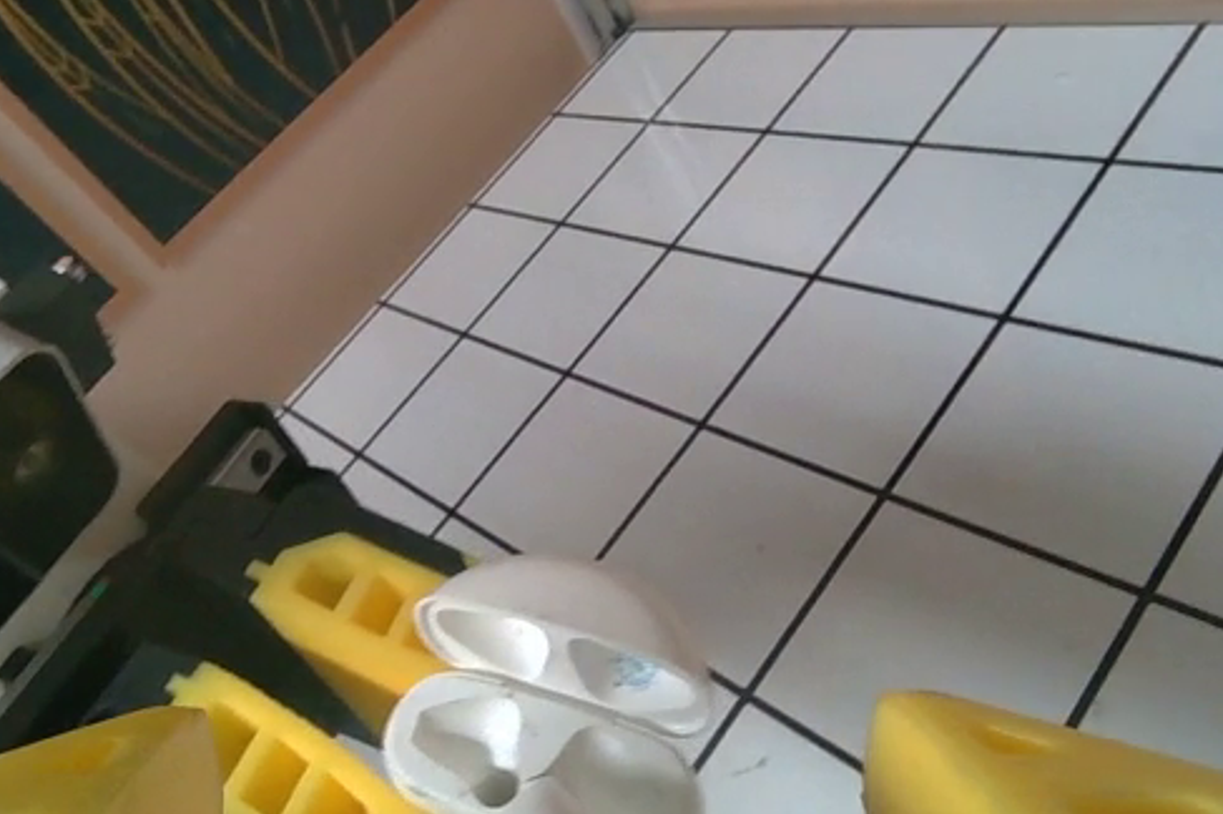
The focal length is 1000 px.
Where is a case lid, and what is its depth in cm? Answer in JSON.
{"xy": [568, 629], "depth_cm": 14.2}
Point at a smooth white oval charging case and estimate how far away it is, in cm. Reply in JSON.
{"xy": [541, 742], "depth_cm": 14.5}
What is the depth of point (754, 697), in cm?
37.6
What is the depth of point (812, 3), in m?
0.699
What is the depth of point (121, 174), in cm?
65.5
